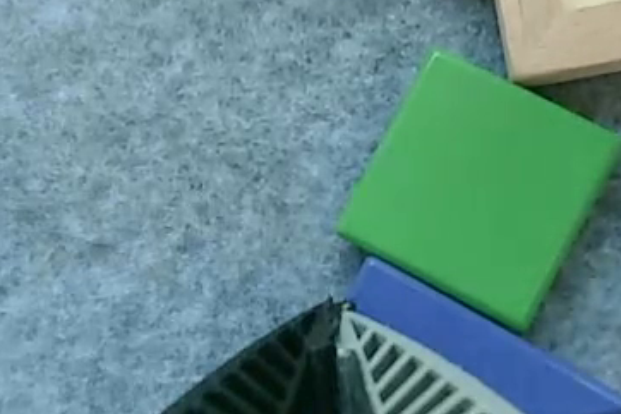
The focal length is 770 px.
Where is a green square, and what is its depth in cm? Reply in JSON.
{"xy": [477, 189], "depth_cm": 12.5}
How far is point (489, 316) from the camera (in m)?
0.125
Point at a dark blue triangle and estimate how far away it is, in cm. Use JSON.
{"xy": [542, 383], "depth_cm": 12.1}
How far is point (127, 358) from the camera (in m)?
0.141
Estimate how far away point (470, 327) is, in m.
0.123
